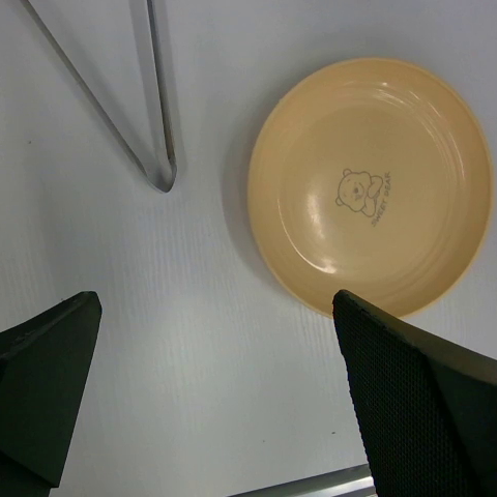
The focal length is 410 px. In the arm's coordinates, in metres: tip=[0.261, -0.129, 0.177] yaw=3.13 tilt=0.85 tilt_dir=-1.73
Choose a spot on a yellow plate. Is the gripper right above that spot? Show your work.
Yellow plate: at (372, 171)
Going straight down, the gripper lands at: (181, 268)
Error right in the picture ~ 0.152 m
Error up in the picture ~ 0.075 m
Picture right, in the arm's axes = (cos(yaw), sin(yaw)) = (cos(3.13), sin(3.13)) = (-1.000, 0.012)
Picture up, in the arm's axes = (-sin(yaw), cos(yaw)) = (-0.012, -1.000)
Move = error right * picture right + error up * picture up = 0.152 * (-1.000, 0.012) + 0.075 * (-0.012, -1.000) = (-0.153, -0.073) m
Goal = tip + move = (0.261, -0.129) + (-0.153, -0.073) = (0.108, -0.202) m
Distance to move = sqrt((-0.153)**2 + (-0.073)**2) = 0.170 m
Lined up (within 0.02 m)? 0.170 >= 0.02, so no
